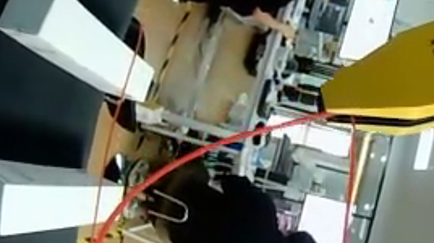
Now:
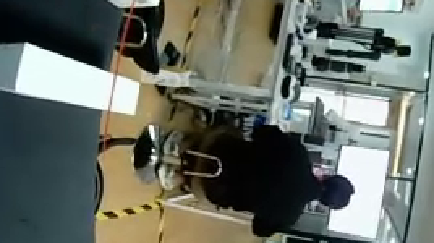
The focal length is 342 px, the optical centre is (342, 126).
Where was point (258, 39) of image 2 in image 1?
[232, 65]
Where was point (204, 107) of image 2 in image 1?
[172, 137]
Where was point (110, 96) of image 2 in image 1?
[95, 209]
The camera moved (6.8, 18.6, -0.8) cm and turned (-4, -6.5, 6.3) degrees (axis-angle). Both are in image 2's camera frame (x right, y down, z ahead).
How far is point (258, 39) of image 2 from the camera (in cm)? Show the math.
In image 1: (232, 65)
Lens distortion: too large to triangulate
Depth: about 366.6 cm
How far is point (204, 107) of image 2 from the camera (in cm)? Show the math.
In image 1: (172, 137)
Lens distortion: too large to triangulate
Depth: about 255.9 cm
